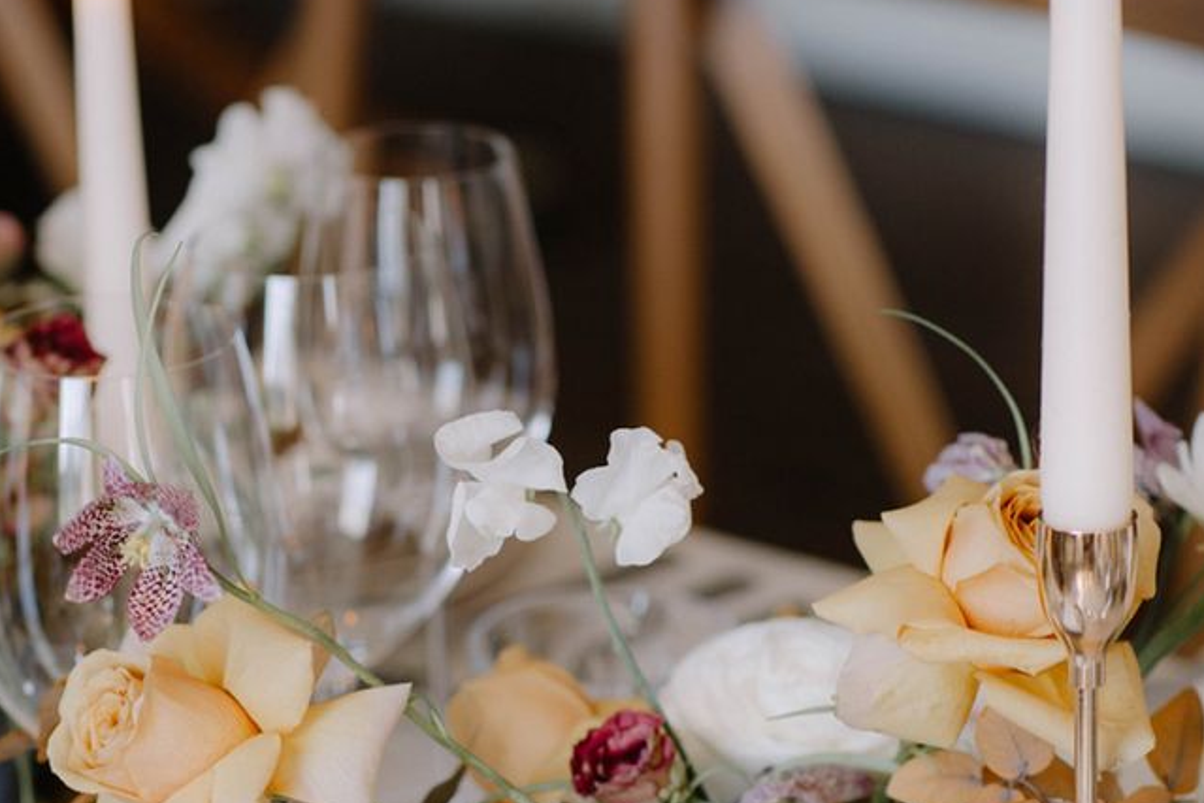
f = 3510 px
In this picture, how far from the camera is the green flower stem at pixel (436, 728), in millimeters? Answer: Roughly 1130 mm.
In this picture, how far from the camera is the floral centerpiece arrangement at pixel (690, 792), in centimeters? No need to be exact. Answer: Roughly 119 cm from the viewpoint.
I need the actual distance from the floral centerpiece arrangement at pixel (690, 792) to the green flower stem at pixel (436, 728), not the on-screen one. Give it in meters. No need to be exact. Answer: I'd say 0.10 m.
